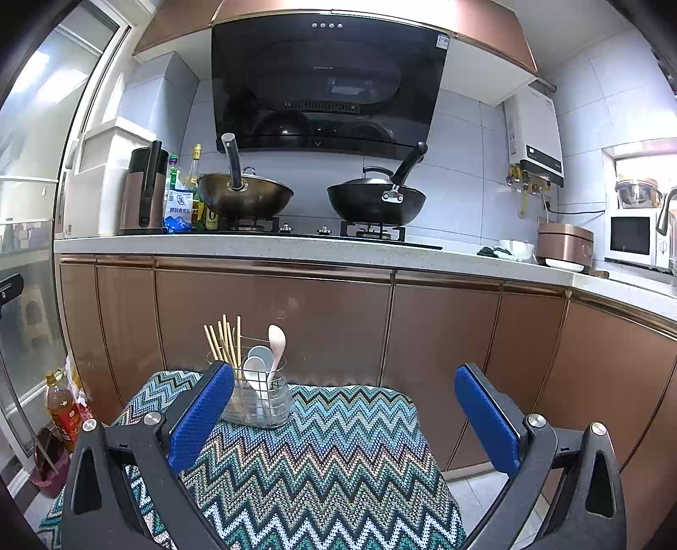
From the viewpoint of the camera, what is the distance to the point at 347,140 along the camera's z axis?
0.95 metres

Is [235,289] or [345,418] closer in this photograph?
[345,418]

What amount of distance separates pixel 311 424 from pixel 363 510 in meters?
0.21

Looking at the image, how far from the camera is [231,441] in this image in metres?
0.37

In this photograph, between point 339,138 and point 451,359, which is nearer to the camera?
point 451,359

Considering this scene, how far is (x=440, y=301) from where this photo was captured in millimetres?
570

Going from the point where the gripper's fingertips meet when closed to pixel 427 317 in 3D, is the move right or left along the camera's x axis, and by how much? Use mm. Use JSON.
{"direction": "right", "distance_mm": 188}

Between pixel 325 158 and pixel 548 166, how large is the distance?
1.13 meters

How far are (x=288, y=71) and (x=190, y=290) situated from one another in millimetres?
765

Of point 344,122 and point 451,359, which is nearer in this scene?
point 451,359

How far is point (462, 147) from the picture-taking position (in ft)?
3.41

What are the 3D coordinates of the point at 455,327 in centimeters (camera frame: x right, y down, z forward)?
(26.6, 9.5, 58.6)

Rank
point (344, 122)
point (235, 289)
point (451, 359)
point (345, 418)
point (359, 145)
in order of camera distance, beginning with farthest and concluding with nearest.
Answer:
1. point (359, 145)
2. point (344, 122)
3. point (451, 359)
4. point (235, 289)
5. point (345, 418)

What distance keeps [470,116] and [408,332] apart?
1.18 meters

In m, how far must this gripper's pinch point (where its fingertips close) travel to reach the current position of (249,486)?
0.33

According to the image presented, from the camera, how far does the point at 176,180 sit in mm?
694

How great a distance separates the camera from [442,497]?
0.27 m

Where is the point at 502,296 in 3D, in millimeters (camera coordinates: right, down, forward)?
(405, 22, 581)

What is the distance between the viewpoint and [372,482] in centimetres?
31.5

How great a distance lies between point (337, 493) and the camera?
29.0 cm

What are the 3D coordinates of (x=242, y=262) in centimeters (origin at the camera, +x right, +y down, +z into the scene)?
(-21.6, -5.3, 52.1)

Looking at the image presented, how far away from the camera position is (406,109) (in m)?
0.82

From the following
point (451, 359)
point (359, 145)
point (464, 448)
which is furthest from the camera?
point (359, 145)

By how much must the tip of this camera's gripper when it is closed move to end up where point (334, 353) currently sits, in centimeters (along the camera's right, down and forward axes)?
(-2.3, 11.0, 44.8)

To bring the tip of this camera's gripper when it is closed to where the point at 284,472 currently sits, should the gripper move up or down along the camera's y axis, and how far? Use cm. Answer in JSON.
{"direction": "down", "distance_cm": 24.8}

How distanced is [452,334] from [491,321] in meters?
0.12

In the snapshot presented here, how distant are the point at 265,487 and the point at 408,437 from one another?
0.868 feet
